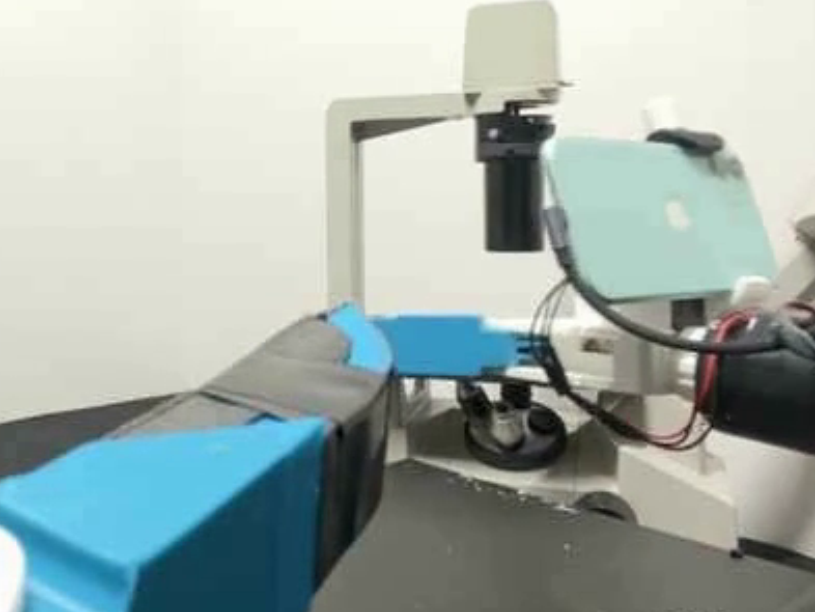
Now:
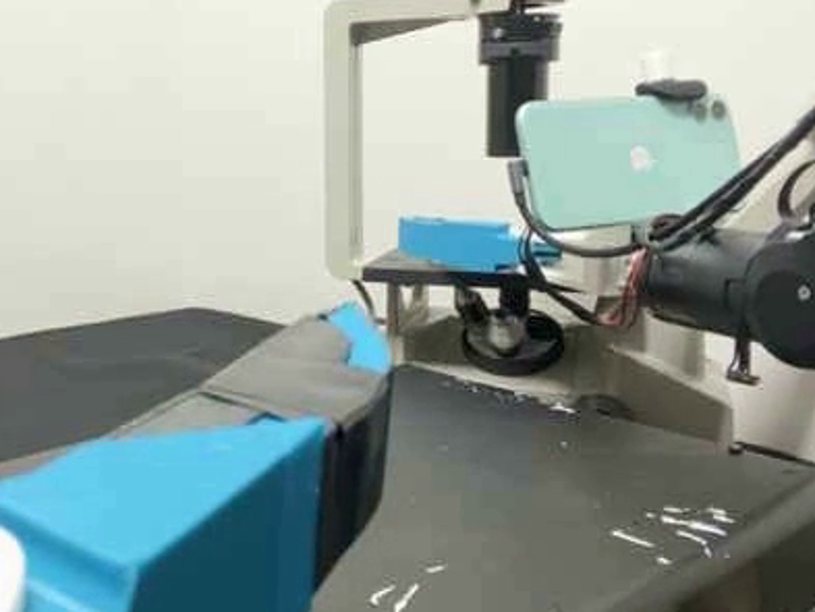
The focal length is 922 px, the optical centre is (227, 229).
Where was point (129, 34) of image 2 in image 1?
[136, 122]
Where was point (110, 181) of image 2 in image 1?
[115, 265]
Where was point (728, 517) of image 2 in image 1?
out of view
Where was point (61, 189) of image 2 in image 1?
[66, 273]
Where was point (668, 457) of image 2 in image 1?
[671, 561]
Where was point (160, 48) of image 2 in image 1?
[166, 136]
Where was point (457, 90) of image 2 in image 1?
[456, 180]
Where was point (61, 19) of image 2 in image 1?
[70, 108]
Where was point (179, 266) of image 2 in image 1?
[182, 350]
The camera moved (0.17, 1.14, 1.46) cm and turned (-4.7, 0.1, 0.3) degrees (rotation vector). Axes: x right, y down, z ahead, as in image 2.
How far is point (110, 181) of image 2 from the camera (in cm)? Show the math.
Same point in image 1: (115, 265)
Lens distortion: small
Corrected for the turn = (115, 265) rotated by (4.7, -0.1, -0.3) degrees = (113, 190)
Parallax in y = 190 - 181 = 9 px, too small to triangulate
Depth ≈ 131.6 cm
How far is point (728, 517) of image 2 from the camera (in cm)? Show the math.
Same point in image 1: out of view, so can't triangulate
Depth ≈ 36.0 cm
